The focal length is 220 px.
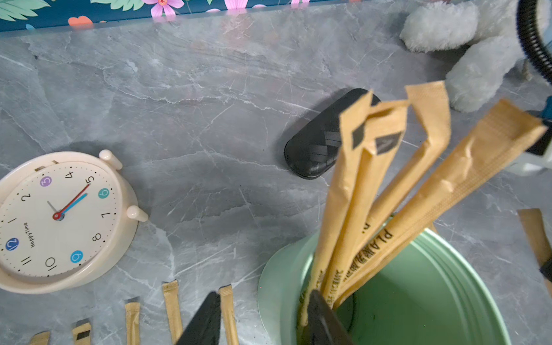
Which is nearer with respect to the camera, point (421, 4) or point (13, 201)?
point (13, 201)

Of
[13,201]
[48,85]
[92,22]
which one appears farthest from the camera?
[92,22]

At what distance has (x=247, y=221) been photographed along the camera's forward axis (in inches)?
10.16

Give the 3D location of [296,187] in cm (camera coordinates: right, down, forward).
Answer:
(2.5, 1.9, 28.3)

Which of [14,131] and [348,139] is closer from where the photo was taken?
[348,139]

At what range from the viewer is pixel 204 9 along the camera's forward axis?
38.5cm

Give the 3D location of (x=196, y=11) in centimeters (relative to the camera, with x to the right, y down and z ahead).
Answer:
(-13.8, -26.1, 38.1)

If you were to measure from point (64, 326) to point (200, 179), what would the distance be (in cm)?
18.0

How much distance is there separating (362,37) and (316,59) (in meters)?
0.11

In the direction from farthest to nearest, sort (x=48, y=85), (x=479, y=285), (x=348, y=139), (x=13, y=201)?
(x=48, y=85) → (x=13, y=201) → (x=479, y=285) → (x=348, y=139)

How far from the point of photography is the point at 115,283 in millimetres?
216

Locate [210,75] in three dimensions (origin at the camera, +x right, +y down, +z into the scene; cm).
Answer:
(-9.8, -13.3, 32.6)

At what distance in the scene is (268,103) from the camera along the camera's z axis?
1.060ft

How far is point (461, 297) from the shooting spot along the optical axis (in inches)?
4.74

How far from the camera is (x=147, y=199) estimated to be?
0.25 m

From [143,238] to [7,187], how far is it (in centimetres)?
13.0

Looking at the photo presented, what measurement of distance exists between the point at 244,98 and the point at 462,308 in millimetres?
299

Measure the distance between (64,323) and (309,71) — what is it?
1.357 ft

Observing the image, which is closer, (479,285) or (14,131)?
(479,285)

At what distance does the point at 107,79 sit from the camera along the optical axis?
11.73 inches

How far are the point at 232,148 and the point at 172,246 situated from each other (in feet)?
0.42

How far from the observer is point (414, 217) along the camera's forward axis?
0.10 meters

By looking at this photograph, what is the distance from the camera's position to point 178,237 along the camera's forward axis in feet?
0.79
